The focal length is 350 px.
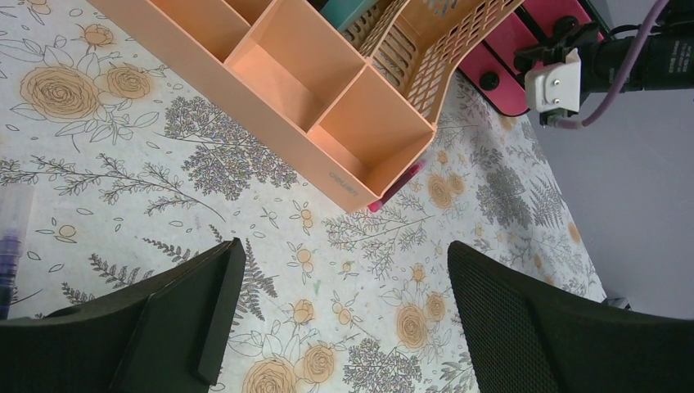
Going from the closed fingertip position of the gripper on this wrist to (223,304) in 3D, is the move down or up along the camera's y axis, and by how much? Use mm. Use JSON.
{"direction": "down", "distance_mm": 18}

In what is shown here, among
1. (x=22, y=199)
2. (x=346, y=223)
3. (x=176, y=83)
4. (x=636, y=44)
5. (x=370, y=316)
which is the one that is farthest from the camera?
(x=636, y=44)

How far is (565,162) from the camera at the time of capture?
0.704m

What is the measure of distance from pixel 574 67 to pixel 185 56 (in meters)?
0.361

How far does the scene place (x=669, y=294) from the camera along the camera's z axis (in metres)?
0.625

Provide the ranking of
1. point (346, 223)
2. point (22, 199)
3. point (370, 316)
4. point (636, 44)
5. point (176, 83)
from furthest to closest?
point (636, 44) > point (346, 223) > point (370, 316) > point (176, 83) > point (22, 199)

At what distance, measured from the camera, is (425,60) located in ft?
1.519

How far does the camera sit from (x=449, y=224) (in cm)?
42.1

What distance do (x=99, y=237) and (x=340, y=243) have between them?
17.8 cm

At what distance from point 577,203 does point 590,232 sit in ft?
0.195

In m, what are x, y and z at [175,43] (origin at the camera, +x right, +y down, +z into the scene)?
(-0.126, -0.114, 0.253)

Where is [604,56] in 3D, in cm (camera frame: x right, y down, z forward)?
(28.2, -15.9, 38.4)

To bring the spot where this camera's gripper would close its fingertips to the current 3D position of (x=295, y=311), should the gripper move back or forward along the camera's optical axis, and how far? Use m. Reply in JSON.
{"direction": "forward", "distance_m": 0.118}

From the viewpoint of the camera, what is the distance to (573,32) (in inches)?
16.66

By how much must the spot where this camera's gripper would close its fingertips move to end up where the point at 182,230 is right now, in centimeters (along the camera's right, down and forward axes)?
(-11.1, 0.2, 9.0)

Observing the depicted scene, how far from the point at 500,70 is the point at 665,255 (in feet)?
1.486

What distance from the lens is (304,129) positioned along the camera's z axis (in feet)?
0.991

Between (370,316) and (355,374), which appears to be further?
(370,316)

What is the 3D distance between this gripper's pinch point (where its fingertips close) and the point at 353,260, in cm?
17.3

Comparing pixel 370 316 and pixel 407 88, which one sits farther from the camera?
pixel 407 88

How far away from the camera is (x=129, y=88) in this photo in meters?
0.251

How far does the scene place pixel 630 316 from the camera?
6.6cm

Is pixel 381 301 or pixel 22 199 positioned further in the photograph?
pixel 381 301

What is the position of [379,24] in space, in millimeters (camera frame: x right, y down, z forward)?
(35, -202, 402)

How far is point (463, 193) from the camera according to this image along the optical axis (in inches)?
18.19

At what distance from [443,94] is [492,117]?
0.305 m
